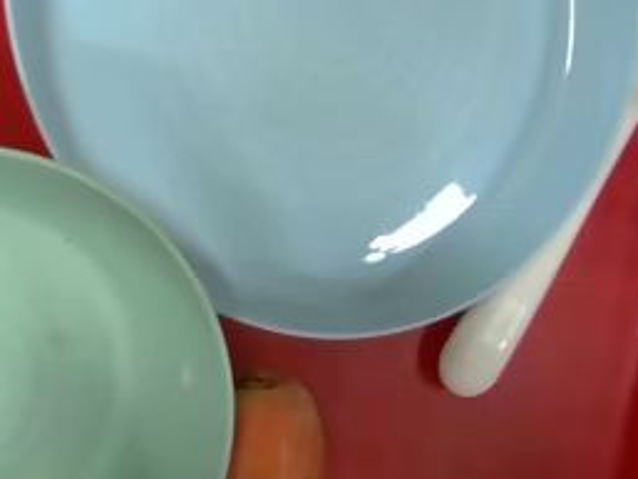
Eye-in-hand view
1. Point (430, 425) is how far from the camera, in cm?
I'd estimate 26.5 centimetres.
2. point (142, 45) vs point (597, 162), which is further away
It would be point (597, 162).
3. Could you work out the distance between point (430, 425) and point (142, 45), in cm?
About 14.8 centimetres apart.
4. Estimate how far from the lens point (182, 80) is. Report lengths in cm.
The depth is 21.4 centimetres.
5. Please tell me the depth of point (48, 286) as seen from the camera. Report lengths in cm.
Roughly 20.2 centimetres from the viewpoint.
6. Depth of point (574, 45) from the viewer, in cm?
Roughly 26.3 centimetres from the viewpoint.
